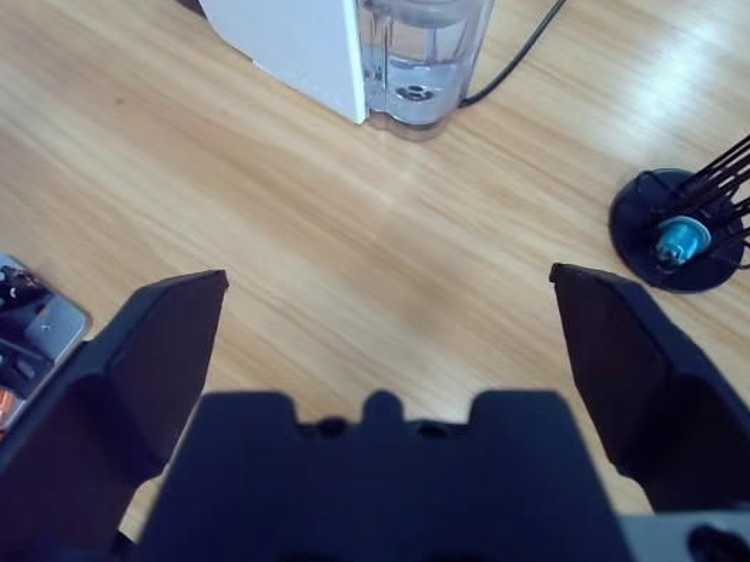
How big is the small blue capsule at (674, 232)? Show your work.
Real size ~ 3.5 cm
Edges: (665, 219), (692, 258)
Size in pixels = sqrt((692 - 665)**2 + (258 - 219)**2) = 47 px
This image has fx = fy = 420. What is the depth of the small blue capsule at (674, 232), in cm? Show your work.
Distance = focal length * real size / size in pixels = 420 * 3.5 / 47 = 31.3 cm
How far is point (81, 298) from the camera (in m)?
0.352
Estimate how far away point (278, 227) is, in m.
0.366
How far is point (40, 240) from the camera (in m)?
0.364
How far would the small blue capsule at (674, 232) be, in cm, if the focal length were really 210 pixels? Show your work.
Distance = focal length * real size / size in pixels = 210 * 3.5 / 47 = 15.6 cm
